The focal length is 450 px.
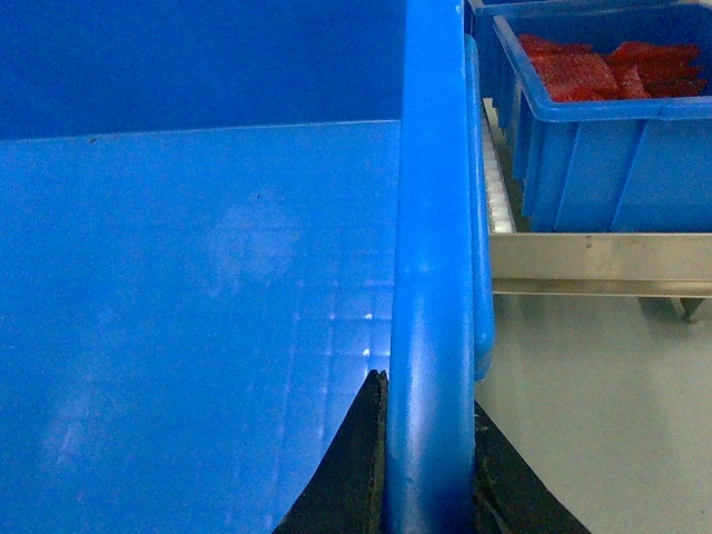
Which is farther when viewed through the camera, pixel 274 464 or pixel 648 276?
pixel 648 276

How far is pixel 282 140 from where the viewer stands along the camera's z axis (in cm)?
31.1

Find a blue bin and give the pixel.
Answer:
[601, 156]

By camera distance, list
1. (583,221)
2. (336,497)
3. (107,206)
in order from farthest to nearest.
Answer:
(583,221), (107,206), (336,497)

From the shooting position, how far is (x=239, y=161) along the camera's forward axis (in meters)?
0.310

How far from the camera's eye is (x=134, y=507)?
0.224m

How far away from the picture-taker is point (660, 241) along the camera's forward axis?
0.536 m

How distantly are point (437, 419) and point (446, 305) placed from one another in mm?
22

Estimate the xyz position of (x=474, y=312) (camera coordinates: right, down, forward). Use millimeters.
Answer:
(24, 8, 95)

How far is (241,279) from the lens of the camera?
0.909ft

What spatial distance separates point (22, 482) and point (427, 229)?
11.01 inches

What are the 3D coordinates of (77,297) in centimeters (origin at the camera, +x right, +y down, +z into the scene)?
(-18.7, 1.5, 29.2)

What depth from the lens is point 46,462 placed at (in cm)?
24.5

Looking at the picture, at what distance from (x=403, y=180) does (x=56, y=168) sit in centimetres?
33.6

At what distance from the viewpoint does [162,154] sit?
1.060 feet

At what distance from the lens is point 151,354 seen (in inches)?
10.12

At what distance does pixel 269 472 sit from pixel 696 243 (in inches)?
21.69

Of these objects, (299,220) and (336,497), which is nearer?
(336,497)
